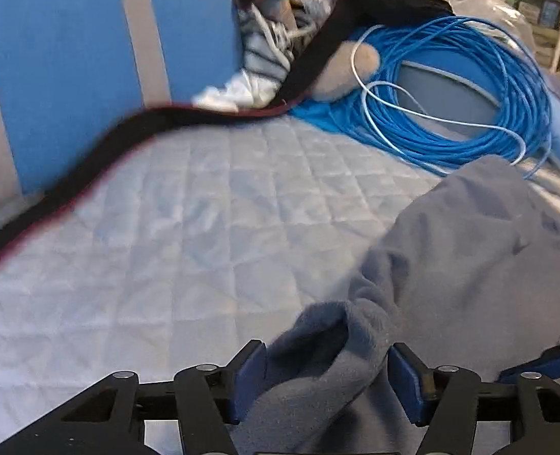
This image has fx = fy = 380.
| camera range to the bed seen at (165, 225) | 31.9 cm |
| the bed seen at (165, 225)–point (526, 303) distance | 29.7 cm |
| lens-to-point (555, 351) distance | 15.8 cm |
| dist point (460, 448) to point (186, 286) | 22.9 cm |
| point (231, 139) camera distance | 45.0 cm |
